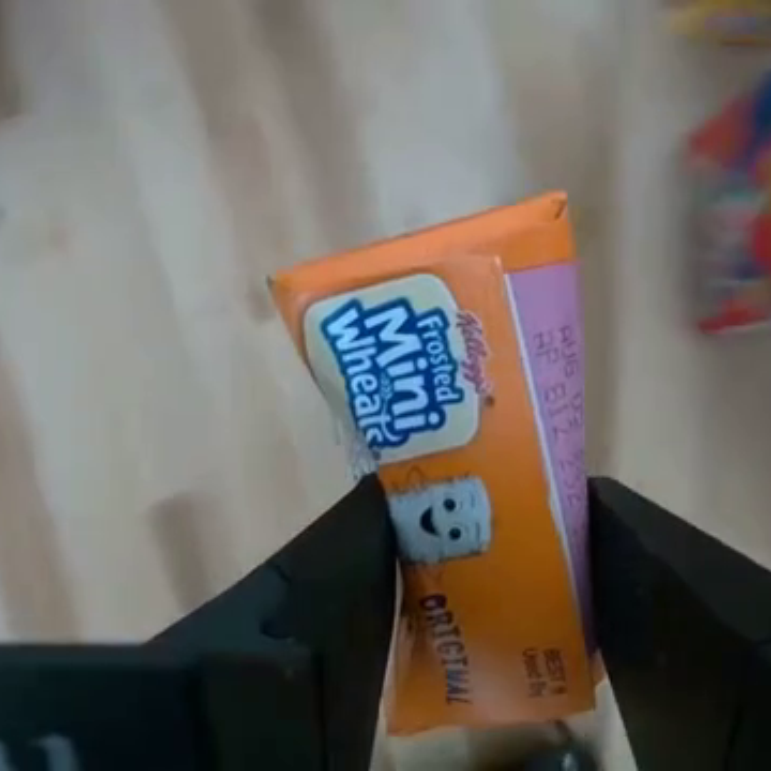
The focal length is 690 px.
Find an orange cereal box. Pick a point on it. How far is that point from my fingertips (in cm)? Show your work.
Where the fingertips would meet: at (485, 506), depth ≈ 10.9 cm
Orange cereal box: at (435, 313), depth ≈ 8.4 cm
Ahead = object depth − fingertip depth = 8.4 − 10.9 = -2.5 cm
Right of the fingertips ≈ -0.8 cm
Down from the fingertips ≈ -2.8 cm
Distance = √(ahead² + right² + down²) = √((-2.5)² + (-0.8)² + (-2.8)²) = 3.8 cm
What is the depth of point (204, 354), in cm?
38.3
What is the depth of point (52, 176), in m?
0.377
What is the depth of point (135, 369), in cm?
38.0
